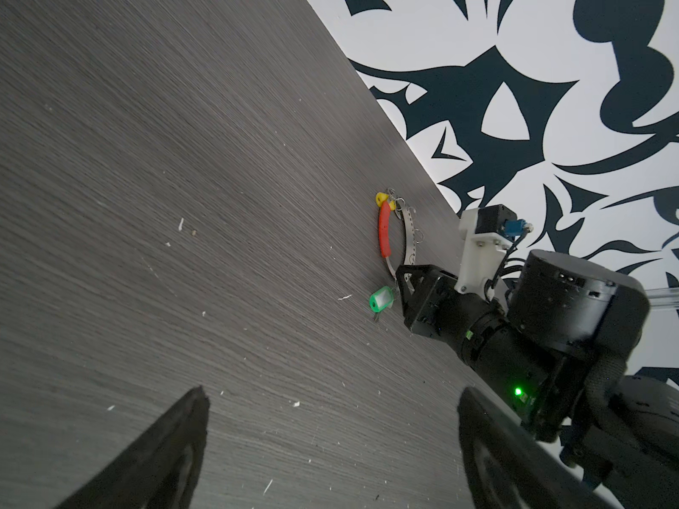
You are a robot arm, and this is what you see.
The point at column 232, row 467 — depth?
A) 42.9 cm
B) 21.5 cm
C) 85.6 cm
B
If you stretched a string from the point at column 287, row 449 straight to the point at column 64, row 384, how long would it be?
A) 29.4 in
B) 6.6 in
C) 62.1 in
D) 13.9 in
B
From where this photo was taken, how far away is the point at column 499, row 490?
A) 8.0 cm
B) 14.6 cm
A
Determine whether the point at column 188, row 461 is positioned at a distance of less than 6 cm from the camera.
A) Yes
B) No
B
